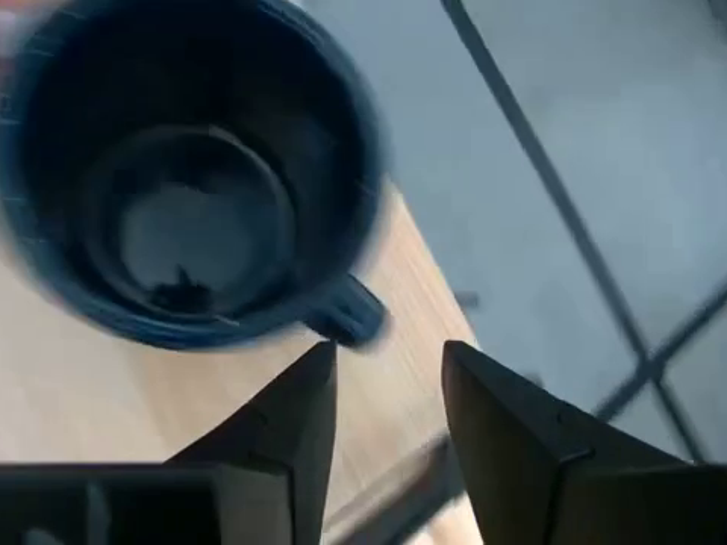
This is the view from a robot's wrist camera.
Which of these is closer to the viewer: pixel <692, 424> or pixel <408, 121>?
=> Pixel <408, 121>.
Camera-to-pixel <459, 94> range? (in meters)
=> 1.44 metres.
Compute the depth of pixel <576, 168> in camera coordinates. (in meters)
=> 1.57 metres.
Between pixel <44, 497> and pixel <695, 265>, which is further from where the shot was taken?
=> Pixel <695, 265>.
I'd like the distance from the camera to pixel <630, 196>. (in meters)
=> 1.64 metres.
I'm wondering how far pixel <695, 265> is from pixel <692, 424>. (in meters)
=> 0.54 metres.
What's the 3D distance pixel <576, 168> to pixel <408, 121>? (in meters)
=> 0.59 metres.
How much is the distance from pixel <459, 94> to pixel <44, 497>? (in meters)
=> 1.53 metres.
